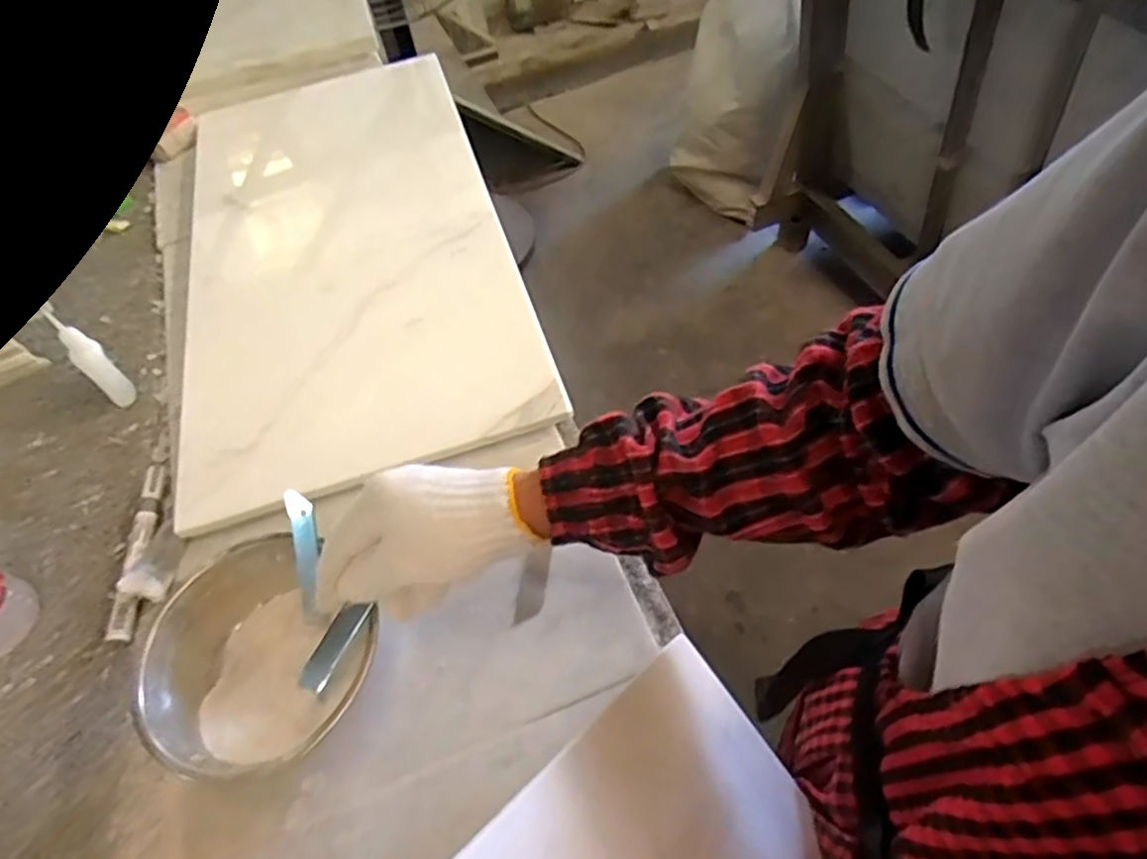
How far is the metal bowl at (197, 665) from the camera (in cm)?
44.3
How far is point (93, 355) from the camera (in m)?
0.588
